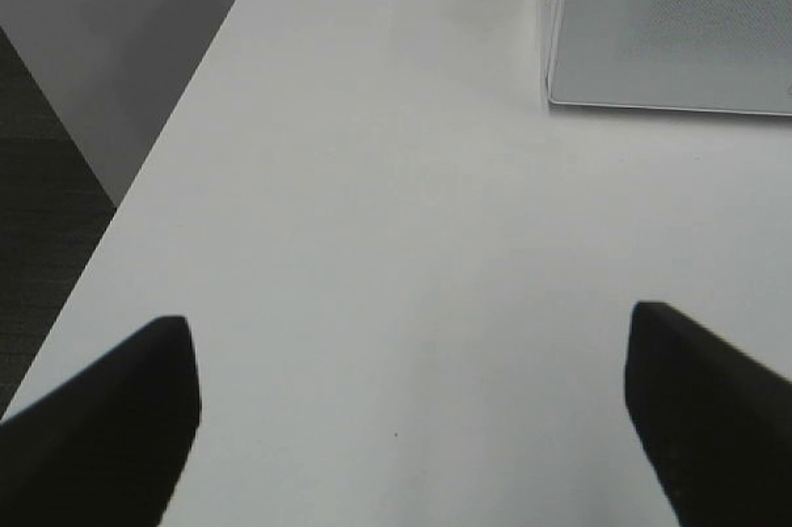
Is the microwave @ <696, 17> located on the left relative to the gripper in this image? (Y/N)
N

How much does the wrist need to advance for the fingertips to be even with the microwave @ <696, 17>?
The microwave @ <696, 17>: 34 cm.

